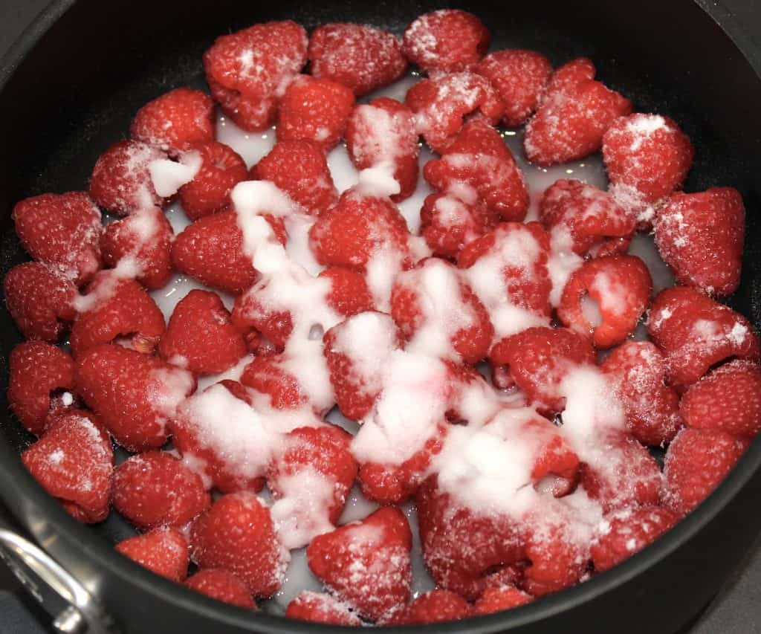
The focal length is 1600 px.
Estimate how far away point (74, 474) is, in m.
0.340
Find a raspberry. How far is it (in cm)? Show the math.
Position in the image: (703, 239)
Edges: (696, 193), (712, 294)
Apparent size = √((712 - 696)² + (294 - 193)²) = 102 px
Actual size ≈ 2.4 cm
Distance from the camera = focal length · actual size / apparent size = 1600 · 2.4 / 102 = 37.6 cm
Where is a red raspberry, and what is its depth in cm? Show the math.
Position in the image: (131, 392)
Edges: (77, 357), (170, 418)
Apparent size = √((170 - 77)² + (418 - 357)²) = 111 px
Actual size ≈ 2.4 cm
Distance from the camera = focal length · actual size / apparent size = 1600 · 2.4 / 111 = 34.6 cm
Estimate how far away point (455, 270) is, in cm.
36.6
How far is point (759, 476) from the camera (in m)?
0.301
